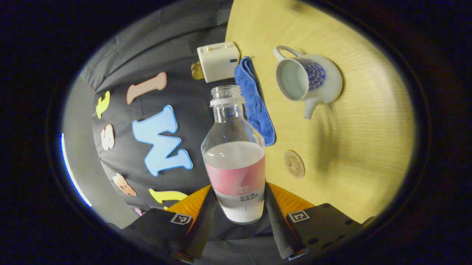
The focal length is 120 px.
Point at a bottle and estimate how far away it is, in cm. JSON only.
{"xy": [233, 145], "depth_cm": 9.5}
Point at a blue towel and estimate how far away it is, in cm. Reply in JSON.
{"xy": [245, 76], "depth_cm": 34.9}
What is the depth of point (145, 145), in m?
0.529
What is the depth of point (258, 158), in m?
0.100
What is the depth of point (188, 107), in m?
0.554
